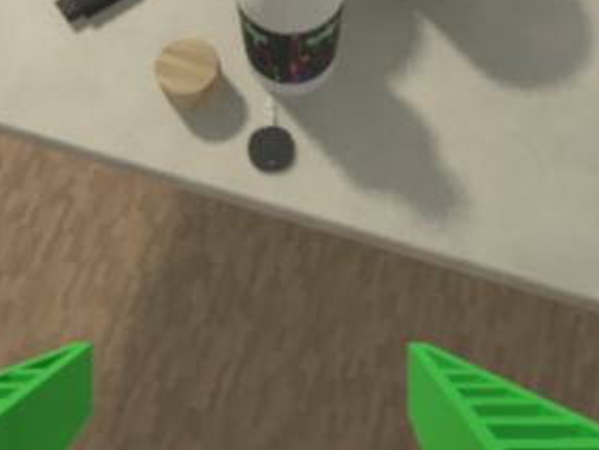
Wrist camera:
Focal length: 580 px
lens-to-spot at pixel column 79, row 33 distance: 356 mm
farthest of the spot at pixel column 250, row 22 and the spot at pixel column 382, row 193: The spot at pixel column 382, row 193
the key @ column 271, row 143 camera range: 339 mm
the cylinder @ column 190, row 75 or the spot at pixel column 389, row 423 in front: The cylinder @ column 190, row 75
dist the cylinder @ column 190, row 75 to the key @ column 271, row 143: 61 mm
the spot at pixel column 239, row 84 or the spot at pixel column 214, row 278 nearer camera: The spot at pixel column 239, row 84
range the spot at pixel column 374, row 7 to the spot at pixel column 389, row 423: 801 mm
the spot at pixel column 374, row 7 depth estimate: 361 mm
